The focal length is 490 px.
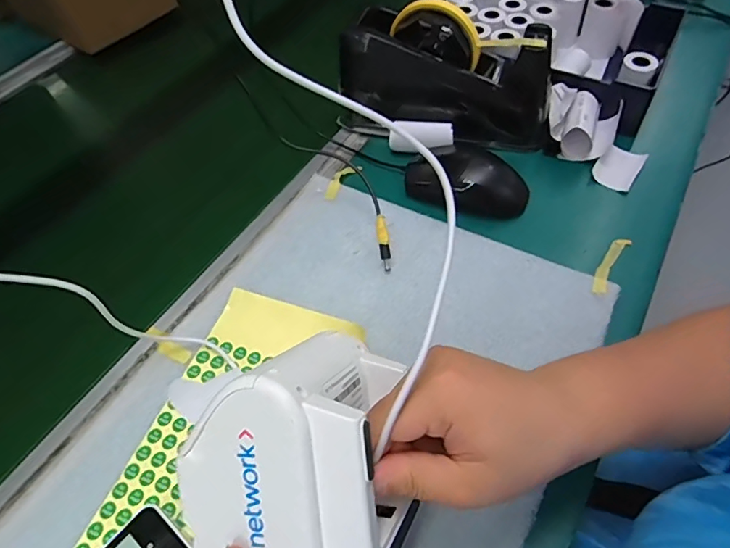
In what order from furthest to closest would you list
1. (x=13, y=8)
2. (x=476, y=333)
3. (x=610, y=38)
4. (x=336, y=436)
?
(x=13, y=8), (x=610, y=38), (x=476, y=333), (x=336, y=436)

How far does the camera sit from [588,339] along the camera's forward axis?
35.8cm

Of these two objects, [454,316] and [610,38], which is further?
[610,38]

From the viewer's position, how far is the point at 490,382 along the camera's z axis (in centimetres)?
22.1

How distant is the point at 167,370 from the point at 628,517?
0.35 meters

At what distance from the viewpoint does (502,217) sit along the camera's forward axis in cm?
42.9

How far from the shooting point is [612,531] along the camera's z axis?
343 millimetres

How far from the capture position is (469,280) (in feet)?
1.30

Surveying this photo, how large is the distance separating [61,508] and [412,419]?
261 mm

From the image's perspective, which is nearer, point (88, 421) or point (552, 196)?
point (88, 421)

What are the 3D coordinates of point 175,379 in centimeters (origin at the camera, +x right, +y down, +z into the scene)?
(-13.7, 7.7, 37.9)

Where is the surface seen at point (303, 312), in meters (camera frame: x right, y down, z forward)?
(-0.046, 0.030, 0.390)

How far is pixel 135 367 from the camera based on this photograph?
39.5cm

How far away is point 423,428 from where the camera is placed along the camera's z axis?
0.21m

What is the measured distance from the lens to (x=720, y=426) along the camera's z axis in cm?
26.0

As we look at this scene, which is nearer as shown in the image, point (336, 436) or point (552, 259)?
point (336, 436)

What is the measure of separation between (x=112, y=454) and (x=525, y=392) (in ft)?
0.92

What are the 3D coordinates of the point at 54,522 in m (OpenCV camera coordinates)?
(-0.194, 0.155, 0.336)

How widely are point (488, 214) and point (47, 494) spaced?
38.1 centimetres

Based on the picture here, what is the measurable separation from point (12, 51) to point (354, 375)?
0.79m

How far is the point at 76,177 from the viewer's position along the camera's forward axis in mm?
806

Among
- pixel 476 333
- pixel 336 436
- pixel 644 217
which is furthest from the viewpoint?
pixel 644 217
